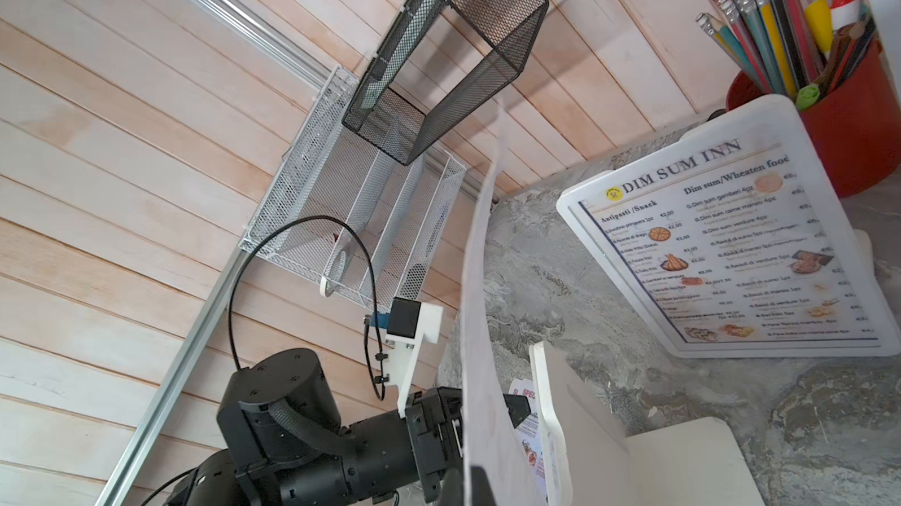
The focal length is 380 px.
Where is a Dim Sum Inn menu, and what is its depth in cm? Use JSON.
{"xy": [713, 229], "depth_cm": 28.1}
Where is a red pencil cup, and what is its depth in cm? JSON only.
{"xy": [856, 126], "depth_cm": 30.0}
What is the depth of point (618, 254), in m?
0.346
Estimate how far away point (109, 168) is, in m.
0.615
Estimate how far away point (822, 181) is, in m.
0.223
